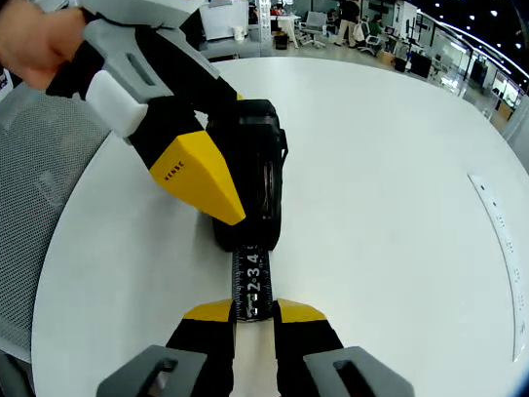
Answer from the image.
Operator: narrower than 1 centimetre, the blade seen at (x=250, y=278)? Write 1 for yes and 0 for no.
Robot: 0
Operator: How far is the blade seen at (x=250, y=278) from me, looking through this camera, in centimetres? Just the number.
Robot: 11.4
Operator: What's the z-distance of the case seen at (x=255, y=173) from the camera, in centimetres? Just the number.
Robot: 11.1
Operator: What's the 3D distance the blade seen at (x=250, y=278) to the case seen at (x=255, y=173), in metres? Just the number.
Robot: 0.060
